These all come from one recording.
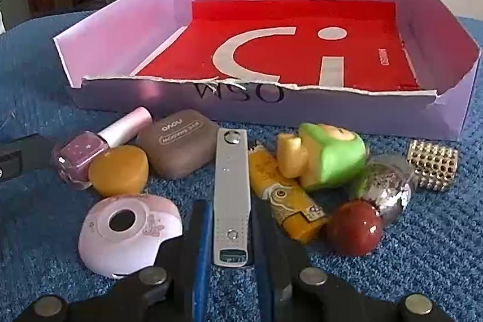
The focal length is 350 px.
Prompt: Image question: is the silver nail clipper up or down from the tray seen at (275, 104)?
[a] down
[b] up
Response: [a]

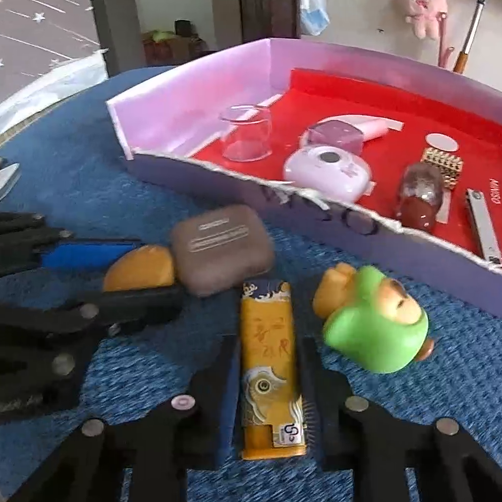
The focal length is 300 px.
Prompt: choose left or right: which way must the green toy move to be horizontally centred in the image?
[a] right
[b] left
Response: [b]

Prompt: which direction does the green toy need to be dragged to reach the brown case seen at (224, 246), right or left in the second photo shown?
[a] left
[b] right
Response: [a]

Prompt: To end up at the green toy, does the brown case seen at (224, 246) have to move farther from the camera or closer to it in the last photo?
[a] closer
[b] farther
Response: [a]

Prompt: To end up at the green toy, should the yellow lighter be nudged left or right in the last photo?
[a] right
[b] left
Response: [a]

